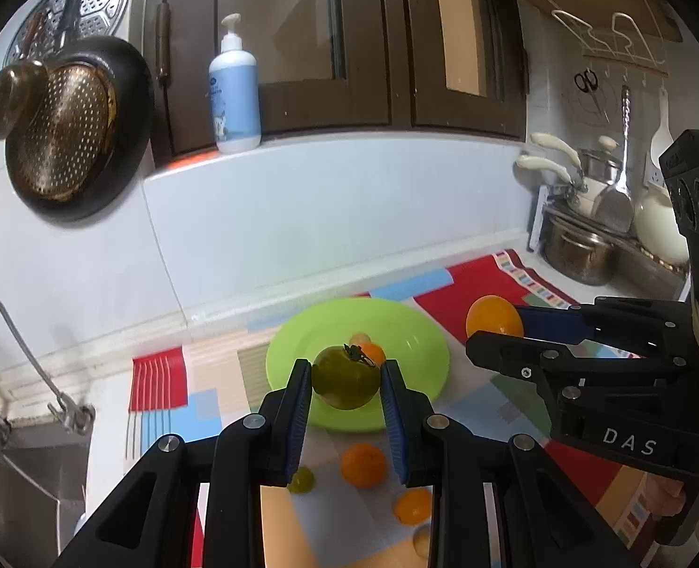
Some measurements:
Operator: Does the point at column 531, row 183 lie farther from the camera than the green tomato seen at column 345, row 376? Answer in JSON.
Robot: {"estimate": true}
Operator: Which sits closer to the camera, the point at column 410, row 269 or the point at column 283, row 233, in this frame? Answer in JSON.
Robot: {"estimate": "point at column 283, row 233"}
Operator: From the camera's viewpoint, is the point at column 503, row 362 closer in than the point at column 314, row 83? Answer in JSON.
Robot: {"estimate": true}
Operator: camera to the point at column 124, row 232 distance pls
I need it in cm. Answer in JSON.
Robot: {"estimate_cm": 26.7}
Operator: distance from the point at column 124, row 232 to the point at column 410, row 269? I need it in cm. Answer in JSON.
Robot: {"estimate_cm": 42.2}
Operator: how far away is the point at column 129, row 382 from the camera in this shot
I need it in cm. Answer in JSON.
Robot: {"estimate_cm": 30.2}
